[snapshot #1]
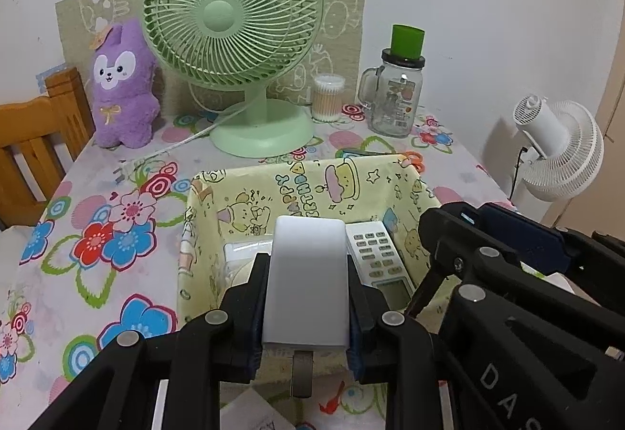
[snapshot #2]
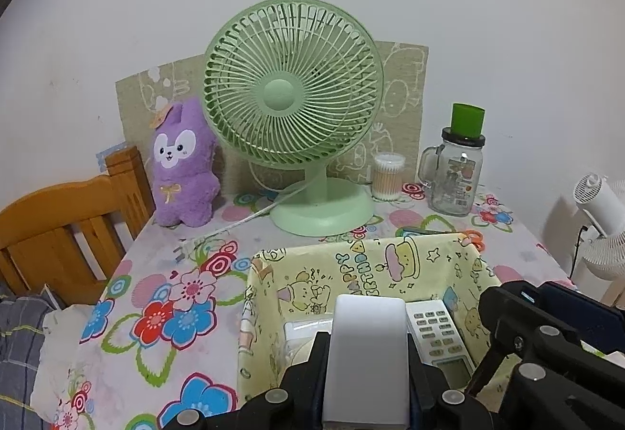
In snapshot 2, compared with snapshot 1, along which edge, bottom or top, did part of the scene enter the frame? top
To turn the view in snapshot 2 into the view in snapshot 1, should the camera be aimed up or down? down
